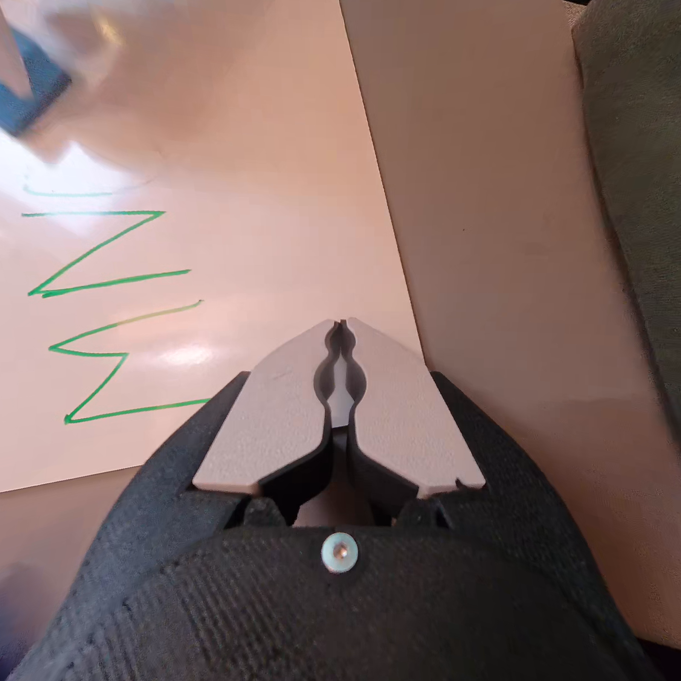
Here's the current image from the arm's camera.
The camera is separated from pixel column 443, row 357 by 0.144 metres.
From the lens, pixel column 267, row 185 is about 0.163 metres away.
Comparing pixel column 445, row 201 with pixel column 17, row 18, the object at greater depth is pixel column 17, row 18.
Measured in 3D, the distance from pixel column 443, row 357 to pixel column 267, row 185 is 0.127 metres.
